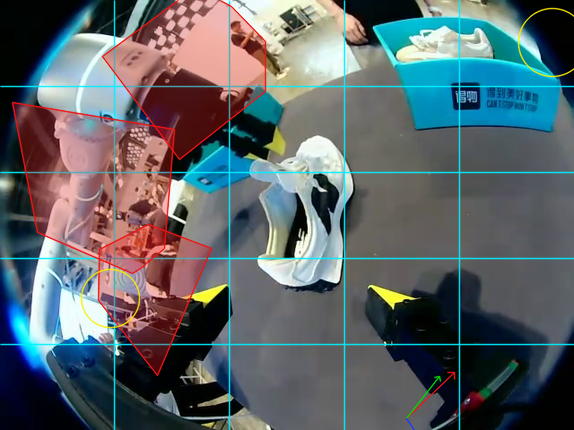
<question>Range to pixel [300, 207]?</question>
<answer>32.5 cm</answer>
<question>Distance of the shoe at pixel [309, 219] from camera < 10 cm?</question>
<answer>no</answer>
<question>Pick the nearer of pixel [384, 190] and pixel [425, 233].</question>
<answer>pixel [425, 233]</answer>
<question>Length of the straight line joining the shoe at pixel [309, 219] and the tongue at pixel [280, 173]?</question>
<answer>7.1 cm</answer>
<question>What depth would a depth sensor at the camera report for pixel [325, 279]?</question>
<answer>26.9 cm</answer>
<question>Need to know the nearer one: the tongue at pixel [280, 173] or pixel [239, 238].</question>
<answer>the tongue at pixel [280, 173]</answer>
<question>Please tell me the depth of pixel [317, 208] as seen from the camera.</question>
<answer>26.4 cm</answer>
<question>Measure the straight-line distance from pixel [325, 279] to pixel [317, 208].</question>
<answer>10.5 cm</answer>
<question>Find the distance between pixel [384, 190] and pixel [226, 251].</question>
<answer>43.2 cm</answer>
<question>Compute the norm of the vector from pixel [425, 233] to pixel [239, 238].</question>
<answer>42.8 cm</answer>
